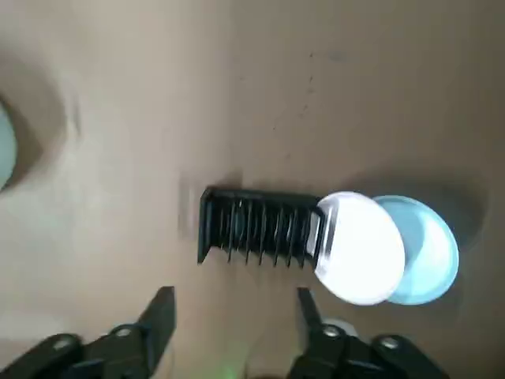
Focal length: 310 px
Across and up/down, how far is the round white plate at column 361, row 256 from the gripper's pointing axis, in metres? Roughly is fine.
right: 0.20 m; down: 0.10 m
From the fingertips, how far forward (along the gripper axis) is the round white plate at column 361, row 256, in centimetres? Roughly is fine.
~37 cm
